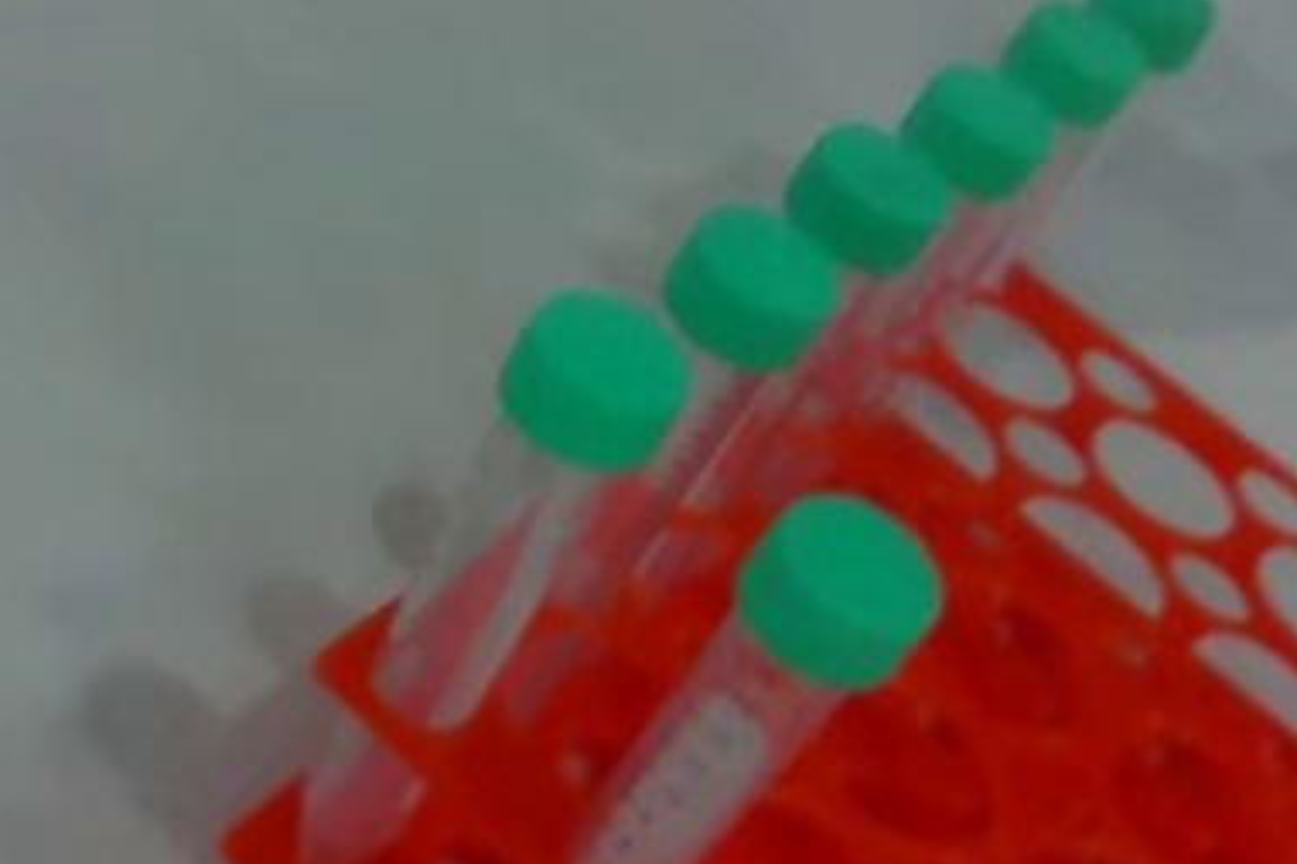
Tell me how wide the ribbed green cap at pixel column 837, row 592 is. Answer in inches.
0.7 in
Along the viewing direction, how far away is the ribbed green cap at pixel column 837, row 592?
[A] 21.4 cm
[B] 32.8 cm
A
